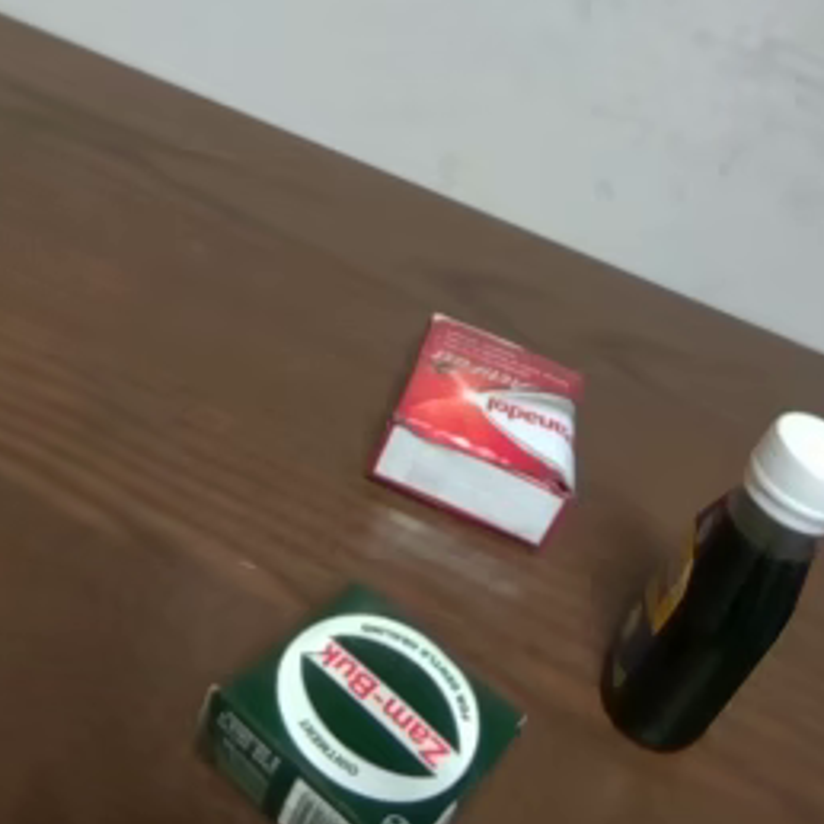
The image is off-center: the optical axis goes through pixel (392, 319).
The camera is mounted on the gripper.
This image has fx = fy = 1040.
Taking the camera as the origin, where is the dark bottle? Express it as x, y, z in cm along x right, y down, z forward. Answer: [9.0, 8.6, 29.7]
